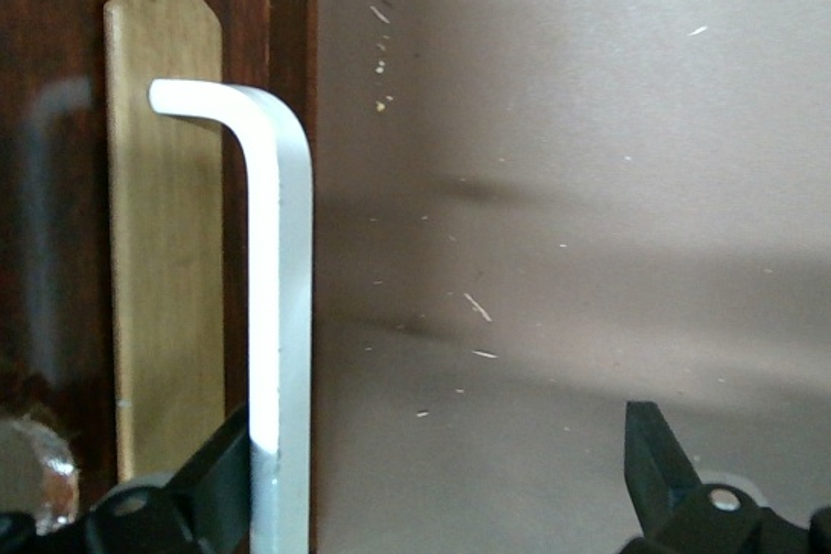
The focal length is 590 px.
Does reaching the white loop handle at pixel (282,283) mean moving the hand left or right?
I'm going with left.

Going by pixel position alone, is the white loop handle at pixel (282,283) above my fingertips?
Yes.

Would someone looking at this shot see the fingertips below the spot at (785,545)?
No.

